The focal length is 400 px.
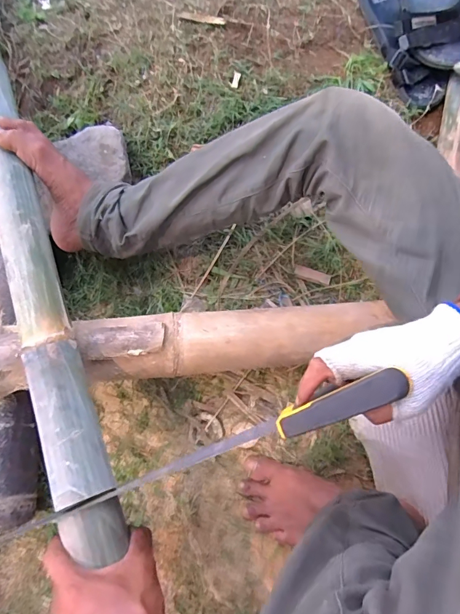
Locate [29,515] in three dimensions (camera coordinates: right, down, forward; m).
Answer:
(-0.274, 0.278, 0.579)

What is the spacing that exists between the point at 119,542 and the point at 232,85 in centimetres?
75.4

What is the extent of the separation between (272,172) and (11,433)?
512 millimetres

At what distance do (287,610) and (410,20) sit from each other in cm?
87.8

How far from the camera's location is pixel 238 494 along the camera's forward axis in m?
0.648

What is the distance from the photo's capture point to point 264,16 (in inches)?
29.69

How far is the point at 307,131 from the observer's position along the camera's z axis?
456mm

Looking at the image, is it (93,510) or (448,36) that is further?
(448,36)

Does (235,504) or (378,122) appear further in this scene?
(235,504)

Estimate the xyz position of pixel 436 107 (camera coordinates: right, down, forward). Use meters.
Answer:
(0.393, -0.382, 0.721)

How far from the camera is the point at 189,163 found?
55.3 centimetres

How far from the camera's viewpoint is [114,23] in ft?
2.499

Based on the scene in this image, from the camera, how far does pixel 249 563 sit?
63.0 cm

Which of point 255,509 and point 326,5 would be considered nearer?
point 255,509

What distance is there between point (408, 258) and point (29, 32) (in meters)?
0.874

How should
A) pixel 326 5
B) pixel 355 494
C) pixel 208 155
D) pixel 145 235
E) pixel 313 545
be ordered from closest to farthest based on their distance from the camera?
pixel 313 545 → pixel 355 494 → pixel 208 155 → pixel 145 235 → pixel 326 5

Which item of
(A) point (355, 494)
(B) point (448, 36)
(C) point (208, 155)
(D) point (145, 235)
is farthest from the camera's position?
(B) point (448, 36)

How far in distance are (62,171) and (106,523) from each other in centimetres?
47.6

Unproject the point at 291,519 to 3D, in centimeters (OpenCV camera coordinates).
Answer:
(8.8, 29.8, 61.4)

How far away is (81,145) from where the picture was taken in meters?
0.694

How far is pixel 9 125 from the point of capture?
22.49 inches

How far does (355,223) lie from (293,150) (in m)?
0.118

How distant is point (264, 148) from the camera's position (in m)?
0.493
